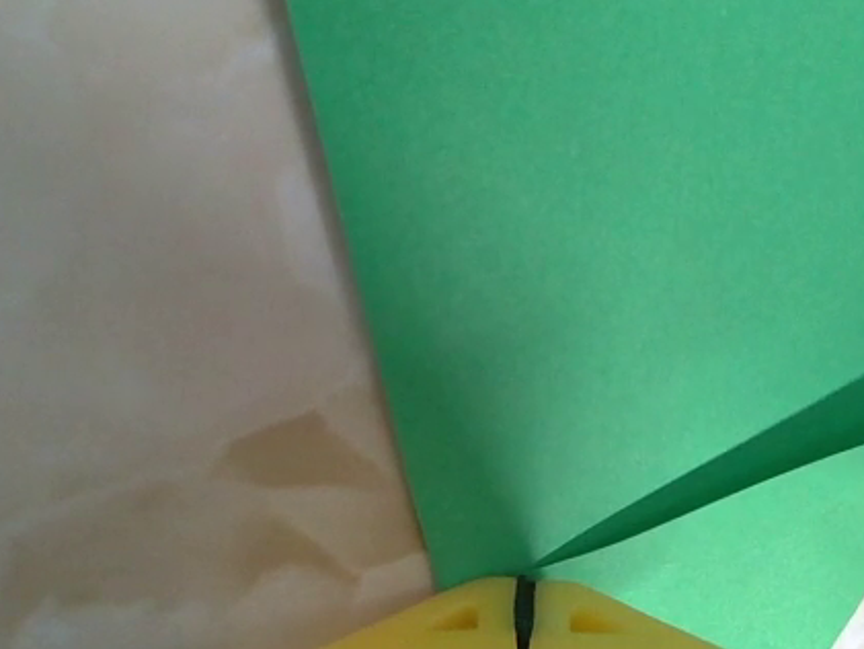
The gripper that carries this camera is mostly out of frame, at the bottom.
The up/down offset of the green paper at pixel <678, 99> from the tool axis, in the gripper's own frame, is 5.7 cm up.
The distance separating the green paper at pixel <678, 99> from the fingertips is 6.0 cm.
